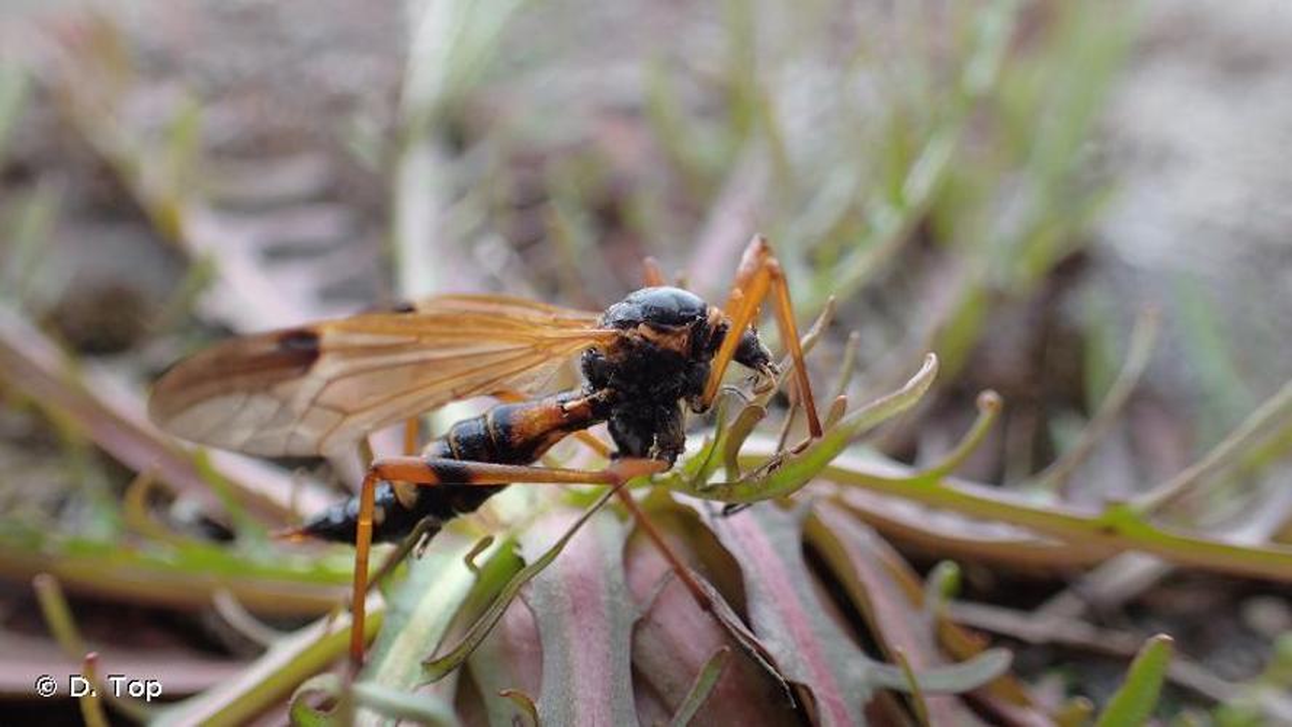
**wondering how long the crane fly is
a: 2.3 centimeters
b: 1.2 centimeters**
a

**Could you estimate how far the crane fly is from the camera?
a: 14.2 centimeters
b: 7.0 centimeters
c: 3.4 centimeters
d: 1.7 centimeters**
b

